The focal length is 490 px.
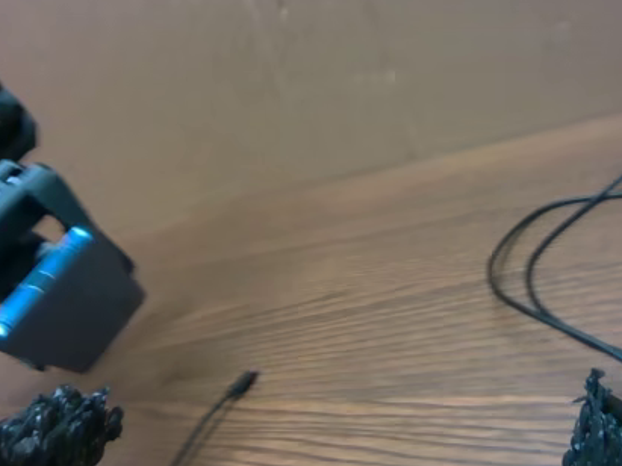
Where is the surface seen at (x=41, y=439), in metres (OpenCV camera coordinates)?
(-0.042, 0.032, 0.079)

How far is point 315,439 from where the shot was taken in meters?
0.32

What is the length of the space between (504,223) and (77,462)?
1.350 feet

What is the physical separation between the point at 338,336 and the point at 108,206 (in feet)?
2.00

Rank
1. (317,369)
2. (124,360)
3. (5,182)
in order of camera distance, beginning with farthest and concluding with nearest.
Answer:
(124,360) → (317,369) → (5,182)

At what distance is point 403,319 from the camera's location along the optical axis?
15.12 inches

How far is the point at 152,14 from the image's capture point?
0.65m

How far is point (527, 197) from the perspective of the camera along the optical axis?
0.46 meters

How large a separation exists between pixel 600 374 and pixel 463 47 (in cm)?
40.4

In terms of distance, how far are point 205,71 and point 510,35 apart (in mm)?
387

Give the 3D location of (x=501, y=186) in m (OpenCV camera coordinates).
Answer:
(0.195, -0.047, 0.490)

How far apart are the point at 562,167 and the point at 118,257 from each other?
1.348ft

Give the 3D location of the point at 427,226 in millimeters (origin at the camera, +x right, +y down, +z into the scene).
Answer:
(117, -7, 486)

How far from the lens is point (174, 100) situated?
70.8 centimetres

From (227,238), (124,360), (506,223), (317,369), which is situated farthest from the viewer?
(227,238)

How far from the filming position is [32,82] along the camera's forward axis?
30.67 inches

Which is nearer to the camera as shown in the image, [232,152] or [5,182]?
[5,182]

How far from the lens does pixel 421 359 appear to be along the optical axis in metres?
0.34

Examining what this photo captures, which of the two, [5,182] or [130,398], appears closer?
[5,182]

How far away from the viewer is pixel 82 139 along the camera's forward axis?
2.646 ft

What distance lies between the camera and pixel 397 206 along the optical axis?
0.55 metres

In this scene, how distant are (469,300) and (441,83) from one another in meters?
0.30

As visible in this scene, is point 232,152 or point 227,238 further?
point 232,152
